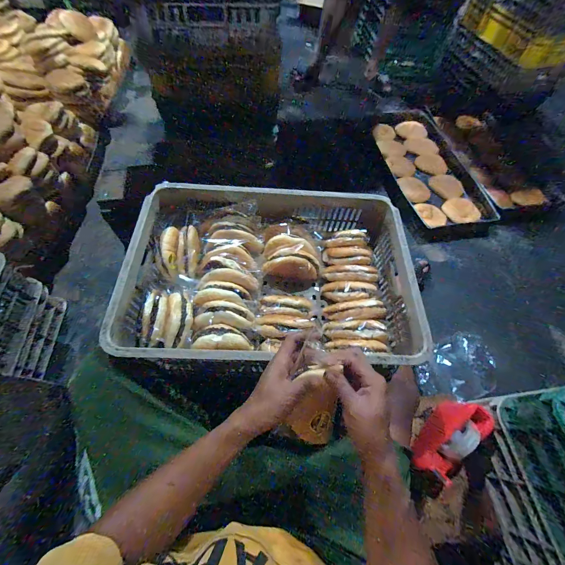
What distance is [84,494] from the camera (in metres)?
0.426

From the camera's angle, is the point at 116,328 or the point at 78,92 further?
the point at 78,92

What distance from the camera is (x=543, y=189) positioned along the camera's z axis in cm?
117.1

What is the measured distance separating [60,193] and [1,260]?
0.459m

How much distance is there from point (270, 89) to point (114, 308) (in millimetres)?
868

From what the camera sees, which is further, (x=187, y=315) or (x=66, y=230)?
(x=66, y=230)

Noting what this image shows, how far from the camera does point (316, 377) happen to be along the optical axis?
0.349 m

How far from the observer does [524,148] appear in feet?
4.033

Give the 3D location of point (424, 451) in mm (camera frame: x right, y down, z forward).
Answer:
(324, 386, 630)

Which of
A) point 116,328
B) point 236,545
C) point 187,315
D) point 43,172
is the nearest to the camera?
point 236,545

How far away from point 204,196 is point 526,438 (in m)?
0.877

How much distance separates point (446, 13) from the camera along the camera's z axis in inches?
52.88

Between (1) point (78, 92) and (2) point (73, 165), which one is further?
(1) point (78, 92)

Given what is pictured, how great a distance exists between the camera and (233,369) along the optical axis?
23.71 inches

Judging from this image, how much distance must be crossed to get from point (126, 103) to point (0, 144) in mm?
762

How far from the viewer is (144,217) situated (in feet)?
1.967

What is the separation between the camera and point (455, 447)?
599mm

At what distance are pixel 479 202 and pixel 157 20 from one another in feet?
4.612

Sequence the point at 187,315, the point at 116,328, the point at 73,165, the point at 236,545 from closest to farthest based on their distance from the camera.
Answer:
the point at 236,545 < the point at 116,328 < the point at 187,315 < the point at 73,165

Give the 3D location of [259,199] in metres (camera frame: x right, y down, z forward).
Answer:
(-0.060, -0.218, 0.711)

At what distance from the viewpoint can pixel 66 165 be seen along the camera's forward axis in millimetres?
1020

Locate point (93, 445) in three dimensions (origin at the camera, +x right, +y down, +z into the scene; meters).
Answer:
(-0.327, 0.282, 0.472)

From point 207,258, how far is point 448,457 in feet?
2.285
